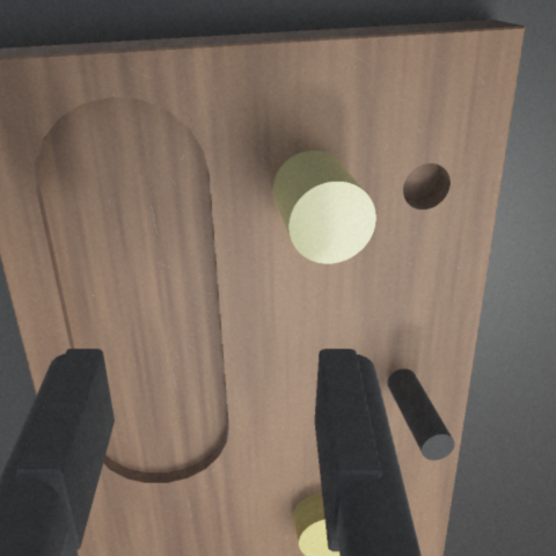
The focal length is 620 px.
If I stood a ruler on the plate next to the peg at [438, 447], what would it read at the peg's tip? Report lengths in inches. 1.3
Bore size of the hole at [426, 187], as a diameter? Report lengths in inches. 0.6
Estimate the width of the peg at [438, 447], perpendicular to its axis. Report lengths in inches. 0.4
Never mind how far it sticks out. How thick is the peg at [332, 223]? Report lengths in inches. 0.9
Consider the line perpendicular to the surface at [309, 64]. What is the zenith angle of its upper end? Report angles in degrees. 0
